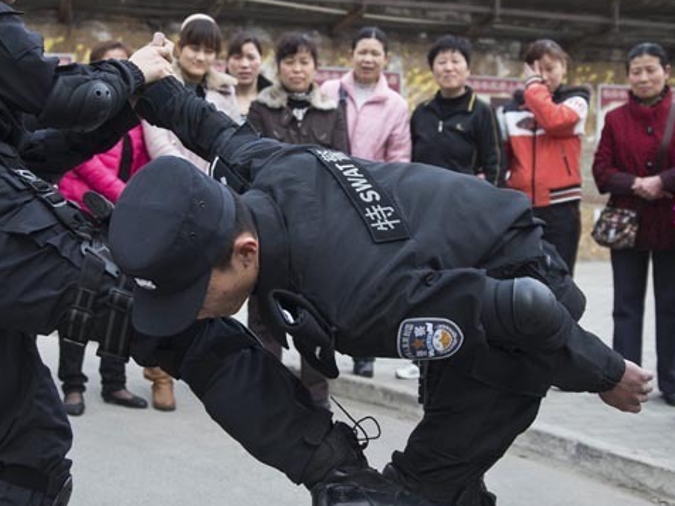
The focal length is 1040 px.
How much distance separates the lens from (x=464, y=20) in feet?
47.0

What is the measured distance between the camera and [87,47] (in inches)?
502

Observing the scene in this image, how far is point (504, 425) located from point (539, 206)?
423cm

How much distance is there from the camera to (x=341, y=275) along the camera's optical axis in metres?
2.19

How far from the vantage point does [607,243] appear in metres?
6.33

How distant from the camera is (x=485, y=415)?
8.23ft

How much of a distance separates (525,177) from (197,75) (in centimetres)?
222

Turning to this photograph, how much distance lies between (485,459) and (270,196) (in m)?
0.85

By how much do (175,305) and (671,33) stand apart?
47.2ft

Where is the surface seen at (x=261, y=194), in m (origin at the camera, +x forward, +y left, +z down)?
(2.33, 0.17, -0.13)

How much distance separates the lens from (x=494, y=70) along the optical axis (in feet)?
49.2

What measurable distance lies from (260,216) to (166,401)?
150 inches

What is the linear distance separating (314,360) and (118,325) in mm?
477

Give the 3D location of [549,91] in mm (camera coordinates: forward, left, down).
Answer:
(6862, -1329, -1017)

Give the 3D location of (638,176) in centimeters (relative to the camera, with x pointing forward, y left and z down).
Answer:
(640, -176, -44)

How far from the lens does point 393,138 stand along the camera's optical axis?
6396 millimetres

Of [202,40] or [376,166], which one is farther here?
[202,40]

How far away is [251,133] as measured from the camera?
2.70m

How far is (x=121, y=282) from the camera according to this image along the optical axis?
7.80 ft

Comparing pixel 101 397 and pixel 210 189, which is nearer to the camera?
pixel 210 189

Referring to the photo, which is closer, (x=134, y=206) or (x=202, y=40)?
(x=134, y=206)
